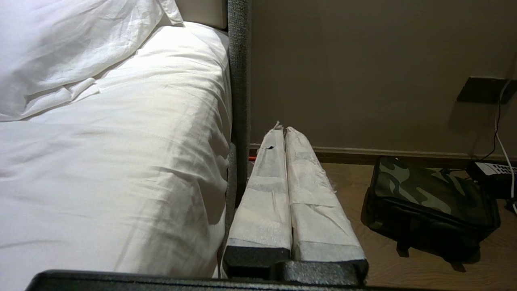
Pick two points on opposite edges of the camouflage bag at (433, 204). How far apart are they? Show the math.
Real size: about 25.0 cm
Edges: (420, 249), (443, 173)
Size in pixels = sqrt((443 - 420)^2 + (249 - 173)^2) = 79 px
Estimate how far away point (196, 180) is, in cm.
31.6
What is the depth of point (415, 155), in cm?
108.2
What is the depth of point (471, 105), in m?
0.935
